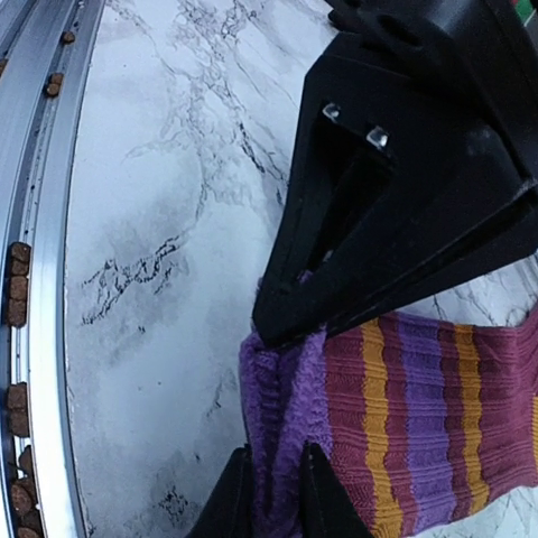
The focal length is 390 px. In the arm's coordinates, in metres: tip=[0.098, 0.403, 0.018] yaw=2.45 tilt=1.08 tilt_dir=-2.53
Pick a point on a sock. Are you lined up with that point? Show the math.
Sock: at (433, 417)
Going straight down, the gripper lands at: (264, 464)
Gap right in the picture: about 0.067 m
Gap up in the picture: about 0.014 m
Picture right, in the arm's axes = (cos(yaw), sin(yaw)) = (cos(2.45), sin(2.45)) = (-0.770, 0.638)
Picture up, in the arm's axes = (-sin(yaw), cos(yaw)) = (-0.638, -0.770)
Move = gap right * picture right + gap up * picture up = 0.067 * (-0.770, 0.638) + 0.014 * (-0.638, -0.770) = (-0.061, 0.032) m
Goal = tip + move = (0.098, 0.403) + (-0.061, 0.032) = (0.037, 0.435) m
Length of the move = sqrt((-0.061)^2 + 0.032^2) = 0.069 m
Lined up (within 0.02 m)? 0.069 >= 0.02, so no
